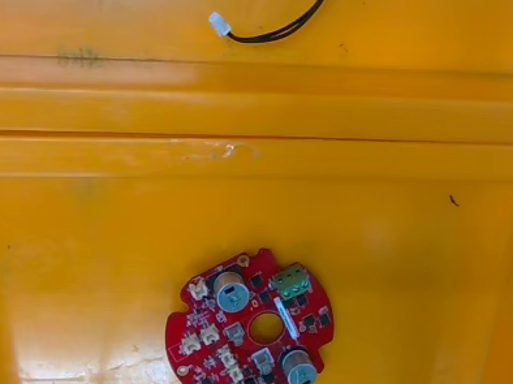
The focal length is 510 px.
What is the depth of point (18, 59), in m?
0.23
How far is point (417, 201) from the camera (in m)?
0.27
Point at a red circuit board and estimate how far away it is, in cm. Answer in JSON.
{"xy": [210, 353], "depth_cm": 27.3}
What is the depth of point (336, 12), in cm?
22.9
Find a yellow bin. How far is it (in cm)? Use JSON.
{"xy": [438, 145], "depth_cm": 18.9}
